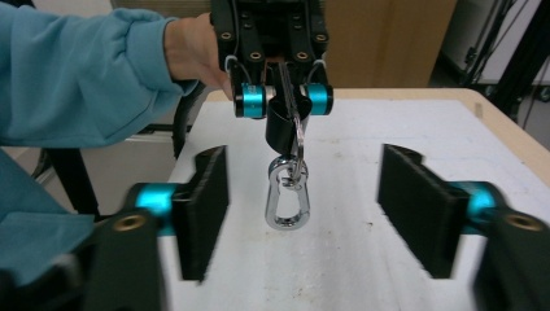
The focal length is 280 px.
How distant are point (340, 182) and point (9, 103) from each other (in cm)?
39.0

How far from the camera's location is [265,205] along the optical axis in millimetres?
348

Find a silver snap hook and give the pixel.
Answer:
[286,195]

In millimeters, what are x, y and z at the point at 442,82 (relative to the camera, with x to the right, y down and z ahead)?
(1208, -523, 2019)

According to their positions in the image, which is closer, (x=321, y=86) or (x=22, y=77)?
(x=321, y=86)

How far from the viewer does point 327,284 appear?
269mm

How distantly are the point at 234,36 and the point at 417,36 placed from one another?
1.915 meters

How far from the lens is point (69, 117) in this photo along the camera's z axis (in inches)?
12.36

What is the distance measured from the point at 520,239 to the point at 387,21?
6.297 feet

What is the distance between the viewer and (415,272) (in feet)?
0.910

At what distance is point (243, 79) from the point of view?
0.141m

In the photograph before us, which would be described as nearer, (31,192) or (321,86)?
(321,86)

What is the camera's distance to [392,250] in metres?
0.297

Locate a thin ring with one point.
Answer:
(296, 138)

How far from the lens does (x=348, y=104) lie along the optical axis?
0.544 meters

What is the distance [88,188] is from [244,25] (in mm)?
604

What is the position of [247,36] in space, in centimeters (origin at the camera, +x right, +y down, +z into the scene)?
(-1.5, -6.3, 15.0)

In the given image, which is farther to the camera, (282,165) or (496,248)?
(282,165)

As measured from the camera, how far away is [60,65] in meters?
0.296
